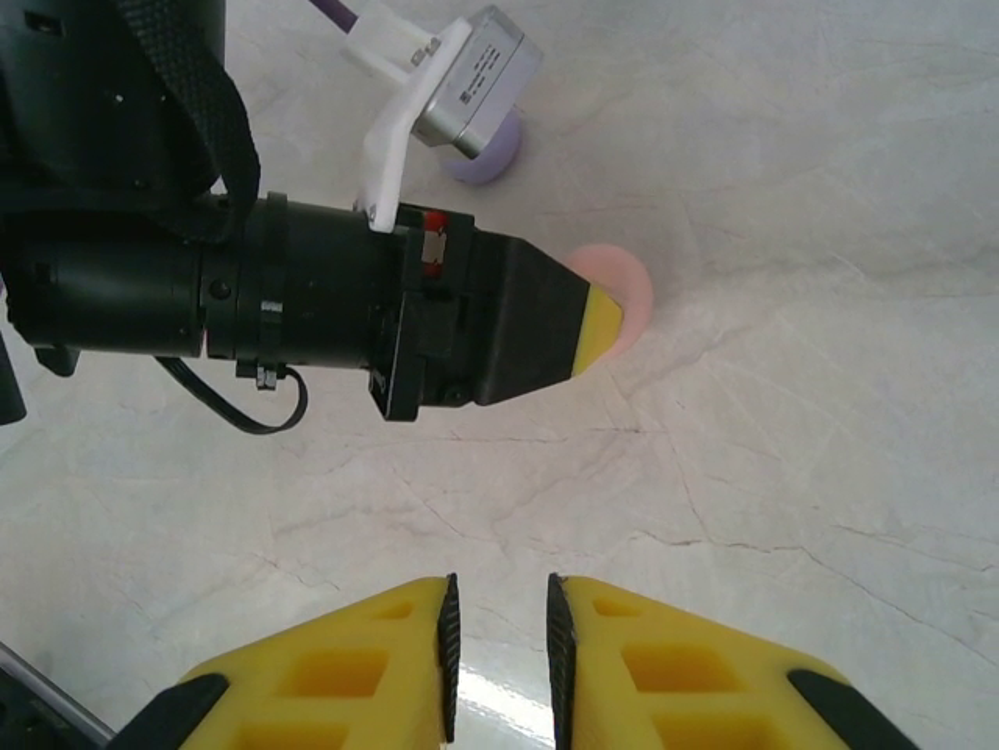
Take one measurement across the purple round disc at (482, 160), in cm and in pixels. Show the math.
Real size ≈ 4.2 cm
Opposite edges: (457, 179), (520, 132)
Size in pixels = √((520 - 457)² + (179 - 132)²) = 79 px
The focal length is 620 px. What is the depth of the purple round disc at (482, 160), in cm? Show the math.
Distance = focal length · real size / size in pixels = 620 · 4.2 / 79 = 33.0 cm
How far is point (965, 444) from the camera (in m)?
0.230
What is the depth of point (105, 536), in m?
0.453
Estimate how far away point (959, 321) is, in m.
0.237
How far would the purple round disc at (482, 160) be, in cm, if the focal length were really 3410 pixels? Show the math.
Distance = focal length · real size / size in pixels = 3410 · 4.2 / 79 = 181.3 cm
